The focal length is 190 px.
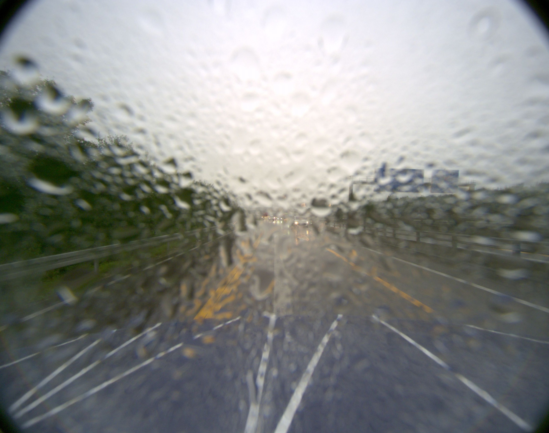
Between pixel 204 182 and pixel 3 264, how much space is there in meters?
22.7

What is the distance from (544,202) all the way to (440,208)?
18.5 meters

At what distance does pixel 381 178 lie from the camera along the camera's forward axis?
34818 mm

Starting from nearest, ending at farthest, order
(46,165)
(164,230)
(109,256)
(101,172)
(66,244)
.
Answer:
(109,256)
(46,165)
(66,244)
(101,172)
(164,230)

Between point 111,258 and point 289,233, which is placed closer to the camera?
point 111,258

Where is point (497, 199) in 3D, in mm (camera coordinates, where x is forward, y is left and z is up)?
(33832, -38918, 3439)

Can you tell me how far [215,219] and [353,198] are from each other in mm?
24578

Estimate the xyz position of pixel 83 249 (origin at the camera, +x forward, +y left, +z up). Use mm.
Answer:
(8812, 8795, -1412)

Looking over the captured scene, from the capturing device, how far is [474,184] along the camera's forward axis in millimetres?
35810

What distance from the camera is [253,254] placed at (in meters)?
8.52

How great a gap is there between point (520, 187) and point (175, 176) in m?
53.8

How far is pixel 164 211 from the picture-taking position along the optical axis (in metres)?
17.8

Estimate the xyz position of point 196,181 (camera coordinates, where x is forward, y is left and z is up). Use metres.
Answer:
(25.84, 10.57, 4.97)

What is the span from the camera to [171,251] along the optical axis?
9.96 m

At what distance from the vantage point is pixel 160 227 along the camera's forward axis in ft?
50.4

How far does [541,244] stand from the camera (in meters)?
9.59

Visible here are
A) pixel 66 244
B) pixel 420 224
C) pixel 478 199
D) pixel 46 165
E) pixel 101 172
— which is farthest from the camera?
pixel 478 199

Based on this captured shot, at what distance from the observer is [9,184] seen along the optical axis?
6.91m

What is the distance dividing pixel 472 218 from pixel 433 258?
126ft

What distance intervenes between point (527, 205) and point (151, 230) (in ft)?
162

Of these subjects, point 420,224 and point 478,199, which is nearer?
point 420,224

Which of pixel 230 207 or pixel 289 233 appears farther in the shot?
pixel 230 207

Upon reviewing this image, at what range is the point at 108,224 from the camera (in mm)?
10109
